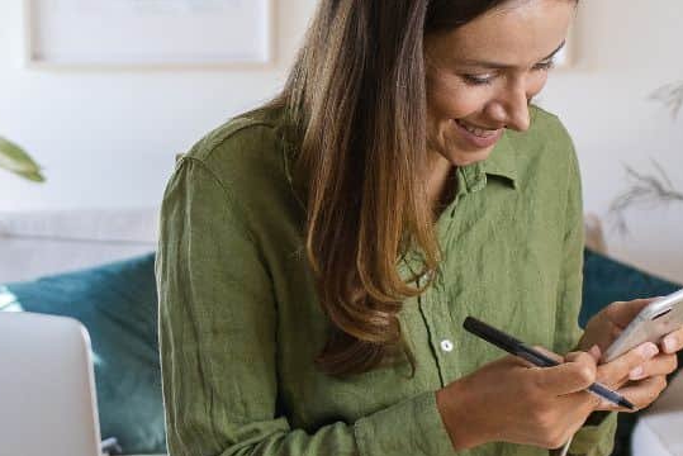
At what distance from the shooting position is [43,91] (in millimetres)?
3513

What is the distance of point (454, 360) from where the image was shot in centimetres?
157

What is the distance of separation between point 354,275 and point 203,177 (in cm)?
17

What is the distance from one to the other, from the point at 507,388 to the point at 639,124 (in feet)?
7.68

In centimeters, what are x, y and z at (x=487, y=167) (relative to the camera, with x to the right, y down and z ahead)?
(16, -6, 165)

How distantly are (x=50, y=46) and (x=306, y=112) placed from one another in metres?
2.10

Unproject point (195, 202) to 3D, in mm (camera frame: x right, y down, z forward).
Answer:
(-140, -25, 1466)

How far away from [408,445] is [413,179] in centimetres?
25

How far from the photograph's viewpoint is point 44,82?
11.5 ft

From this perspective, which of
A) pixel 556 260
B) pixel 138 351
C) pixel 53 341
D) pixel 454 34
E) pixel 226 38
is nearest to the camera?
pixel 53 341

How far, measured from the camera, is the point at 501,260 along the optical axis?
1637 millimetres

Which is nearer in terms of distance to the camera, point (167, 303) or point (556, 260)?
point (167, 303)

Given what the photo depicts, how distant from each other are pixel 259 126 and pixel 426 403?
346 millimetres

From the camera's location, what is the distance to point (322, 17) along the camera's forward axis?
58.0 inches

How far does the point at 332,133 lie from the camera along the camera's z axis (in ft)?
4.72

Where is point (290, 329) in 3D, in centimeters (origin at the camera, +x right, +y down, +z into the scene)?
(-5, 10, 150)

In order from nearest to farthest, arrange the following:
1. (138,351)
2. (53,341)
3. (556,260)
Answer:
(53,341) < (556,260) < (138,351)

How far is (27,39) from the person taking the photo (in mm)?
3474

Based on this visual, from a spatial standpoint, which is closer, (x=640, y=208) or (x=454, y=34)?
(x=454, y=34)

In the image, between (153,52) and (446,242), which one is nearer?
(446,242)

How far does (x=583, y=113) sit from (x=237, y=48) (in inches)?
31.8

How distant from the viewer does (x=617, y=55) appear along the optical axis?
3.53 m

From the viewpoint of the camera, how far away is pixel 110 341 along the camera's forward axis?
9.61 feet
